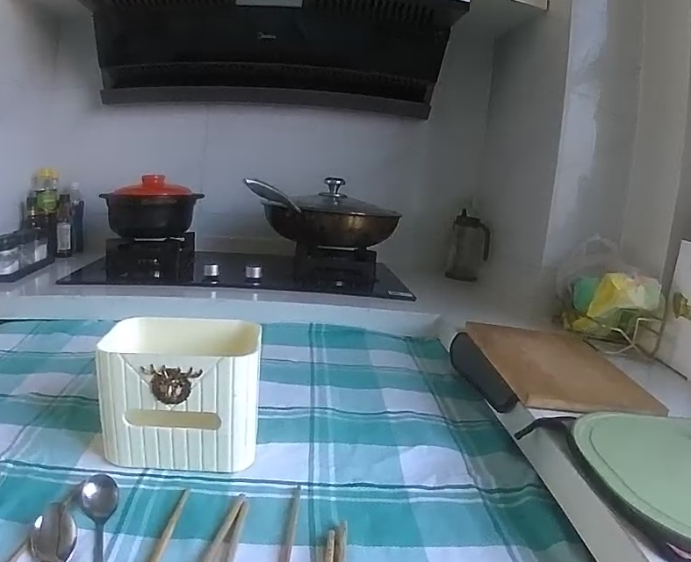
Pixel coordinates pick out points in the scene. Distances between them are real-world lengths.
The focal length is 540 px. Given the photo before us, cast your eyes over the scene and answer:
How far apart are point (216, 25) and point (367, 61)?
0.386 metres

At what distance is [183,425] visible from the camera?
0.492 meters

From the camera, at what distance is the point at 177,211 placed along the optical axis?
120.1 centimetres

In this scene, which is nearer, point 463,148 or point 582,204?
point 582,204

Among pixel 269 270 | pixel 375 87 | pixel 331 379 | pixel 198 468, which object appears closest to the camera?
pixel 198 468

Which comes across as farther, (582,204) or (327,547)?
(582,204)

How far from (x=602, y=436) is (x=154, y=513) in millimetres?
456

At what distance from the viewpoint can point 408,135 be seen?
151.5 cm

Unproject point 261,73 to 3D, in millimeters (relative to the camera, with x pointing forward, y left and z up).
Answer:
(1343, 211, 559)

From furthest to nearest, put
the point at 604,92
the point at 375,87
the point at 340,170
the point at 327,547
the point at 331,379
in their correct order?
the point at 340,170, the point at 375,87, the point at 604,92, the point at 331,379, the point at 327,547

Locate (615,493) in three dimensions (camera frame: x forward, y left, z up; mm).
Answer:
(403, -239, -172)

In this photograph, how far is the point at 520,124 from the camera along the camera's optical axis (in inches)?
50.15

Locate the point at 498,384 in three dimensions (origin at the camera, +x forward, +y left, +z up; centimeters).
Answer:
(68.4, -20.2, -13.0)

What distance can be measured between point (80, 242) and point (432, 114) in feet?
3.469

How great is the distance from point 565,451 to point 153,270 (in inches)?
37.99

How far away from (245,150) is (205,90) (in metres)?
0.215

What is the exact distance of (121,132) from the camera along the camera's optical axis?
143.6 centimetres

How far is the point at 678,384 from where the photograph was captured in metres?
0.807

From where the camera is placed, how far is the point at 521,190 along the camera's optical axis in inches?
48.73

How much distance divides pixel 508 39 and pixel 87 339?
128.2 cm

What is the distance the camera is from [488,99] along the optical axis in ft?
4.925

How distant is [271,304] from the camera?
0.986 m

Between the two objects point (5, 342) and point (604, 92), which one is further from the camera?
point (604, 92)
